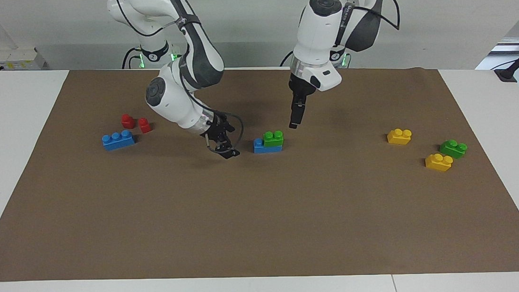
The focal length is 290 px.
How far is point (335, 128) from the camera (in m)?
1.07
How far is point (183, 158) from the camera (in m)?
0.99
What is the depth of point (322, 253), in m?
0.82
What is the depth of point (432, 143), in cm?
104.2
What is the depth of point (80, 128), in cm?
104.8
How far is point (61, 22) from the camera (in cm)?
172.9
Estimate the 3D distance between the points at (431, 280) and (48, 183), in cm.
116.2
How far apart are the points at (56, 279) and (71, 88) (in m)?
0.71
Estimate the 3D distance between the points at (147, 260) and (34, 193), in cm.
42.9
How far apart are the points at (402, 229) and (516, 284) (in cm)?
30.5
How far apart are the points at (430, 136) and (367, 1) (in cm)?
62.8
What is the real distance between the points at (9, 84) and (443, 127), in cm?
169.7
